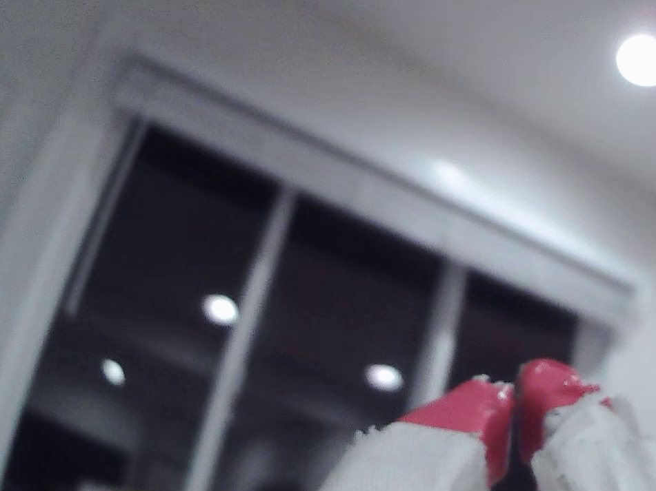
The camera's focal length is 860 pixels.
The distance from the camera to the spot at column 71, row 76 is 121 centimeters.
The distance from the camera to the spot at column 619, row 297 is 150 centimeters.
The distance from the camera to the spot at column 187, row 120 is 127 centimeters.
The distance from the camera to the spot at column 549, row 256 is 146 centimeters.
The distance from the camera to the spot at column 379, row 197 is 137 centimeters.
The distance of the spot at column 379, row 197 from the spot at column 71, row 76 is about 53 centimeters.
